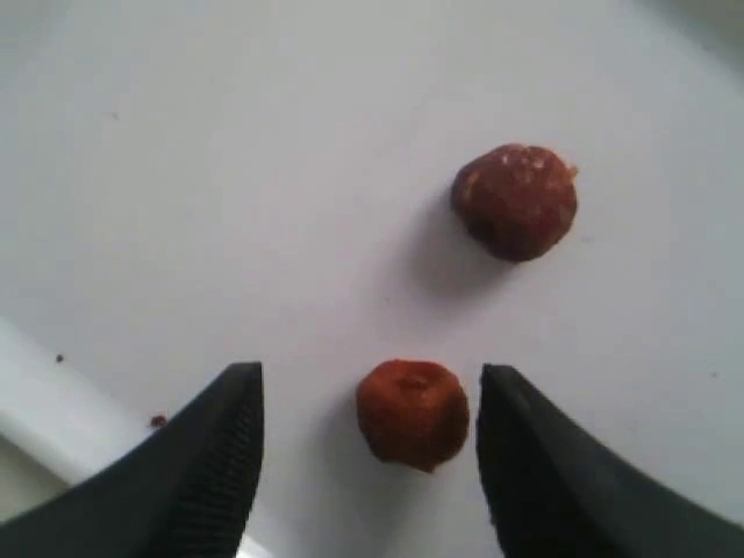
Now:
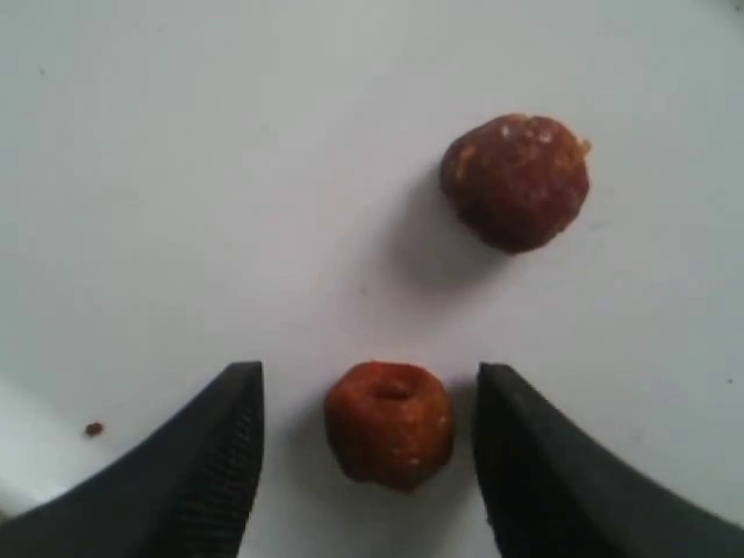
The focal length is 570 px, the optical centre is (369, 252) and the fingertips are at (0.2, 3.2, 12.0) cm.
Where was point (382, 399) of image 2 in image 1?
[405, 389]
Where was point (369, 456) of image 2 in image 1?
[394, 439]
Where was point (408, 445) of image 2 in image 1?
[428, 429]
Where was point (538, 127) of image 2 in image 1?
[533, 155]
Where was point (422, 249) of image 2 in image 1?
[437, 261]
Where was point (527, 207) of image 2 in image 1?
[524, 222]
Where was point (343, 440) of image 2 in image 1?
[372, 425]
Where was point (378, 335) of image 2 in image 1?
[398, 338]
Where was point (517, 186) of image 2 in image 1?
[515, 205]
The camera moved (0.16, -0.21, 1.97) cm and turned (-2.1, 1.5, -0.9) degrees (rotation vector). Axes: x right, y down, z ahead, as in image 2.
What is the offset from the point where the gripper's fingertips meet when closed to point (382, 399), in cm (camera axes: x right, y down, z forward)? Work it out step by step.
Same point in image 1: (405, 389)
Lens distortion: small
Without the rotation = (405, 389) rotated by (2.1, -1.5, 0.9) degrees = (388, 367)
Parallax in y = 367 - 399 = -32 px
Pixels from centre = 367 - 252 = 115 px
Depth = (focal length * move down - pixels from centre * move ahead) / parallax = (570 * (-0.21) - 115 * 1.97) / (-32) = (-119.7 - 226.55) / (-32) = -346.25 / (-32) = 10.8 cm
Right of the camera = (x - centre x) * depth / focal length = (382 - 369) * 10.8 / 570 = 0.2 cm
Down from the camera = (y - centre y) * depth / focal length = (399 - 252) * 10.8 / 570 = 2.8 cm
Offset = (right, down, depth) - fingertips = (0.2, 2.8, 10.8) - (0.2, 3.2, 12.0) = (0.0, -0.4, -1.2) cm
Would closing now pinch that exact spot? yes
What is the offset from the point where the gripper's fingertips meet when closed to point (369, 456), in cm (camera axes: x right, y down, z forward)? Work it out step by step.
Same point in image 1: (394, 439)
Lens distortion: small
Without the rotation = (394, 439) rotated by (2.1, -1.5, 0.9) degrees = (376, 416)
Parallax in y = 416 - 456 = -40 px
Pixels from centre = 416 - 252 = 164 px
Depth = (focal length * move down - pixels from centre * move ahead) / parallax = (570 * (-0.21) - 164 * 1.97) / (-40) = (-119.7 - 323.08) / (-40) = -442.78 / (-40) = 11.1 cm
Right of the camera = (x - centre x) * depth / focal length = (369 - 369) * 11.1 / 570 = 0.0 cm
Down from the camera = (y - centre y) * depth / focal length = (456 - 252) * 11.1 / 570 = 4.0 cm
Offset = (right, down, depth) - fingertips = (0.0, 4.0, 11.1) - (0.2, 3.2, 12.0) = (-0.2, 0.8, -0.9) cm
Would closing now pinch that exact spot? yes
